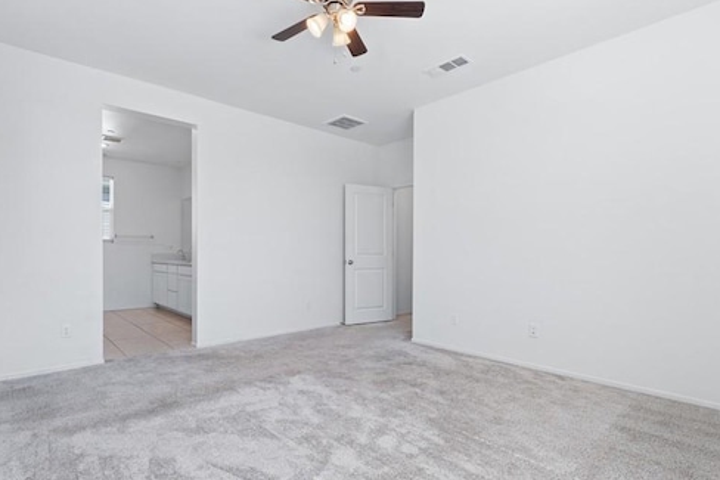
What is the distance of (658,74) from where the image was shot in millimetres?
3088

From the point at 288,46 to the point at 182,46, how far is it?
894 millimetres

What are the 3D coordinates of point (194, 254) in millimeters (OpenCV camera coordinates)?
(-1917, 176, 4388)

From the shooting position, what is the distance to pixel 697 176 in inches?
115

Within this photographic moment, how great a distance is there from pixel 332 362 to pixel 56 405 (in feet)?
7.20

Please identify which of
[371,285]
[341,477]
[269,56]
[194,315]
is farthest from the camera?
[371,285]

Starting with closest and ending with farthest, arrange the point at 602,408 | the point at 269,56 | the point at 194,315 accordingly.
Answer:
the point at 602,408
the point at 269,56
the point at 194,315

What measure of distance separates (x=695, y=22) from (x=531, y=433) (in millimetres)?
3111

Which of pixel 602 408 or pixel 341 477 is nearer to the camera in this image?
pixel 341 477

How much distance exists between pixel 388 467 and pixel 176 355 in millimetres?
2881

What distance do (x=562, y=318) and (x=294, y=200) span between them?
3.49 metres

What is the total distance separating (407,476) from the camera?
187cm

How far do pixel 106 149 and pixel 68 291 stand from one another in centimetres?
388

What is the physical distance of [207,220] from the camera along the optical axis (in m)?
4.43

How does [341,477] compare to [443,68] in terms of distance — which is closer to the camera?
[341,477]

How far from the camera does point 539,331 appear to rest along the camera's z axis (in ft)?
12.1

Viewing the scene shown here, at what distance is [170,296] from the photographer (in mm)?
6499

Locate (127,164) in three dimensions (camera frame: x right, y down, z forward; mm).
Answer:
(-4398, -1410, 7203)

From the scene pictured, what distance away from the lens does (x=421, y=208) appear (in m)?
4.69

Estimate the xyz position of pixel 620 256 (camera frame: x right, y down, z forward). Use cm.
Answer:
(211, 14, 323)

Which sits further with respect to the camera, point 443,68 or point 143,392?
point 443,68

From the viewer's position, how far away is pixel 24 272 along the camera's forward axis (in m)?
3.24

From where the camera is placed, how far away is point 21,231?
3.23 m
